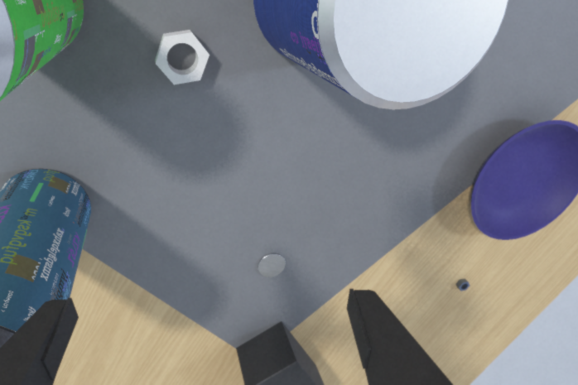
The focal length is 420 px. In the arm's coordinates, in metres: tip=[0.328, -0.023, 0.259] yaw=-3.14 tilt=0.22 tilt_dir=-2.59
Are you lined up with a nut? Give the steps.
Nut: pixel (184, 74)
Going straight down, the gripper lands at: (177, 121)
Offset right in the picture: about 0.006 m
Offset up in the picture: about 0.031 m
Picture right, in the arm's axes = (cos(yaw), sin(yaw)) = (cos(-3.14), sin(-3.14)) = (-1.000, -0.002)
Picture up, in the arm's axes = (-sin(yaw), cos(yaw)) = (0.002, -1.000)
Move = offset right * picture right + offset up * picture up = 0.006 * (-1.000, -0.002) + 0.031 * (0.002, -1.000) = (-0.006, -0.031) m
New position = tip + move = (0.328, -0.023) + (-0.006, -0.031) = (0.322, -0.054) m
Length of the move = sqrt((-0.006)^2 + (-0.031)^2) = 0.032 m
Lined up (within 0.02 m)? 0.032 >= 0.02, so no
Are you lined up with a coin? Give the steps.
Coin: pixel (272, 265)
Going straight down, the gripper lands at: (177, 121)
Offset right in the picture: about 0.060 m
Offset up in the picture: about -0.119 m
Picture right, in the arm's axes = (cos(yaw), sin(yaw)) = (cos(-3.14), sin(-3.14)) = (-1.000, -0.002)
Picture up, in the arm's axes = (-sin(yaw), cos(yaw)) = (0.002, -1.000)
Move = offset right * picture right + offset up * picture up = 0.060 * (-1.000, -0.002) + (-0.119) * (0.002, -1.000) = (-0.060, 0.119) m
New position = tip + move = (0.328, -0.023) + (-0.060, 0.119) = (0.268, 0.096) m
Length of the move = sqrt((-0.060)^2 + 0.119^2) = 0.133 m
Lined up (within 0.02 m)? 0.133 >= 0.02, so no
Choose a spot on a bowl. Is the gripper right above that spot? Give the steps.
Bowl: pixel (530, 180)
Going straight down, the gripper lands at: (177, 121)
Offset right in the picture: about 0.273 m
Offset up in the picture: about -0.070 m
Picture right, in the arm's axes = (cos(yaw), sin(yaw)) = (cos(-3.14), sin(-3.14)) = (-1.000, -0.002)
Picture up, in the arm's axes = (-sin(yaw), cos(yaw)) = (0.002, -1.000)
Move = offset right * picture right + offset up * picture up = 0.273 * (-1.000, -0.002) + (-0.070) * (0.002, -1.000) = (-0.273, 0.069) m
New position = tip + move = (0.328, -0.023) + (-0.273, 0.069) = (0.055, 0.046) m
Length of the move = sqrt((-0.273)^2 + 0.069^2) = 0.282 m
Lined up (within 0.02 m)? 0.282 >= 0.02, so no
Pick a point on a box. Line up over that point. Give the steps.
Box: pixel (276, 359)
Going straight down, the gripper lands at: (177, 121)
Offset right in the picture: about 0.057 m
Offset up in the picture: about -0.186 m
Picture right, in the arm's axes = (cos(yaw), sin(yaw)) = (cos(-3.14), sin(-3.14)) = (-1.000, -0.002)
Picture up, in the arm's axes = (-sin(yaw), cos(yaw)) = (0.002, -1.000)
Move = offset right * picture right + offset up * picture up = 0.057 * (-1.000, -0.002) + (-0.186) * (0.002, -1.000) = (-0.057, 0.186) m
New position = tip + move = (0.328, -0.023) + (-0.057, 0.186) = (0.271, 0.163) m
Length of the move = sqrt((-0.057)^2 + 0.186^2) = 0.195 m
Lined up before moving (within 0.02 m)? 0.195 >= 0.02, so no
